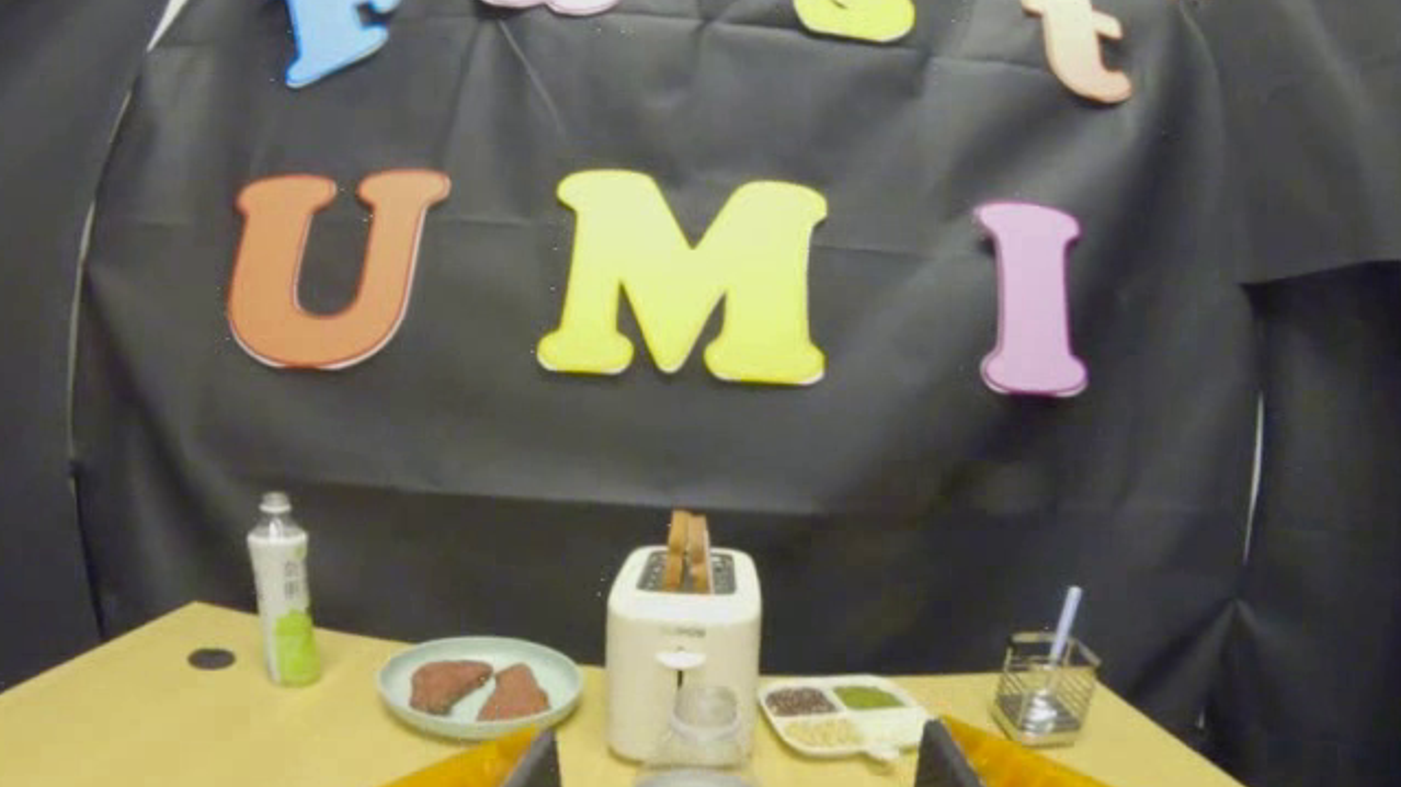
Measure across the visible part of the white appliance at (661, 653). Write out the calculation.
Real size ≈ 11.7 cm
Opposite edges: (606, 653), (759, 653)
Size in the image = 759 − 606 = 153 px
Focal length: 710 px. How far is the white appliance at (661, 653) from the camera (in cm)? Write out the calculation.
Depth = focal length × real size / size in the image = 710 × 11.7 / 153 = 54.3 cm
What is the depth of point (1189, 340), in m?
0.86
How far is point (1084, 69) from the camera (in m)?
0.85
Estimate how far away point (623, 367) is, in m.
0.81
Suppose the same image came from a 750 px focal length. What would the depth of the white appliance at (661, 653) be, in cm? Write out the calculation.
Depth = focal length × real size / size in the image = 750 × 11.7 / 153 = 57.4 cm
